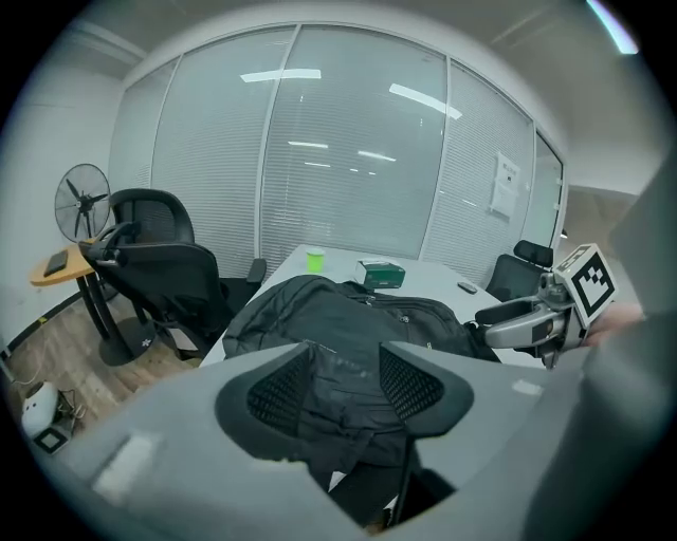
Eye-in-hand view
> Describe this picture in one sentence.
A fisheye view past a gripper's jaws shows a black bag lying on a pale table with a green cup and a small box, in an office with mesh chairs, a fan and glass partitions.
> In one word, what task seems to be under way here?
Packing
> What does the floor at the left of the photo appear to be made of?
Wood or wood-look planks
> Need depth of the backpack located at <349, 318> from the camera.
29.4 cm
